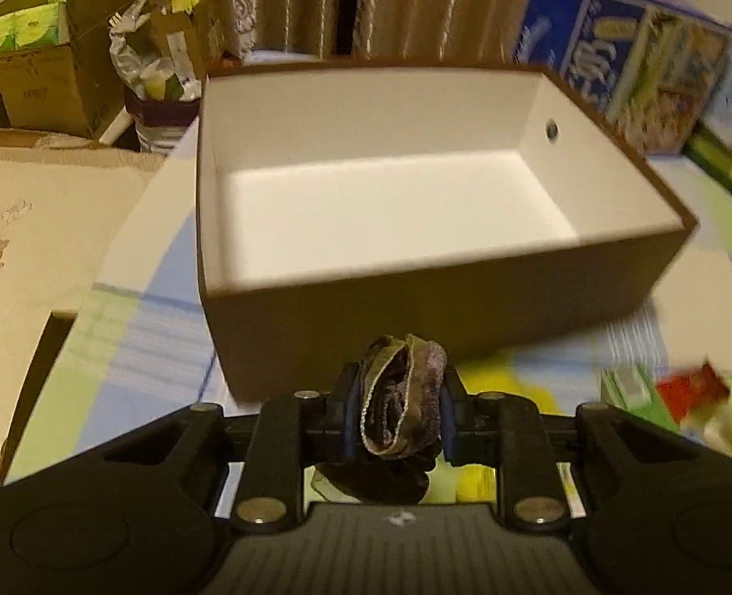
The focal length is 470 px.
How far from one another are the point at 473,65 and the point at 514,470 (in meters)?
0.431

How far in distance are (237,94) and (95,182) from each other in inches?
25.32

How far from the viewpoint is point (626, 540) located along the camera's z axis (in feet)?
0.165

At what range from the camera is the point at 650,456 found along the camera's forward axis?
0.077 meters

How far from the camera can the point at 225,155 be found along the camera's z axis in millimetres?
425

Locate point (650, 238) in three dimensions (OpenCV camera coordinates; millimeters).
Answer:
(191, -37, 276)

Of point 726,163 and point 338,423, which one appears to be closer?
point 338,423

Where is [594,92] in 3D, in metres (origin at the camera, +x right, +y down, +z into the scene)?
(0.256, -0.229, 0.453)

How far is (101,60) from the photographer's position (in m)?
0.924

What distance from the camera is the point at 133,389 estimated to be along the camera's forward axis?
0.300 metres

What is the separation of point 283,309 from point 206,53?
0.981 metres

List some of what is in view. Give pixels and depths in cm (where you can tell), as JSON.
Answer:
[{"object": "checked tablecloth", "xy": [140, 339], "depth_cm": 32.5}, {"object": "dark purple-brown sock", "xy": [404, 403]}]

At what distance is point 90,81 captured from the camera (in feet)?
2.968

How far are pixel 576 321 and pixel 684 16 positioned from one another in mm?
391

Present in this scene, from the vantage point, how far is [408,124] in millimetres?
450

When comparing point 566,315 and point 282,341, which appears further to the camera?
point 566,315

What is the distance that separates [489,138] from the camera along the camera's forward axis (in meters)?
0.490

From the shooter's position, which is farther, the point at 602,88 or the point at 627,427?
the point at 602,88
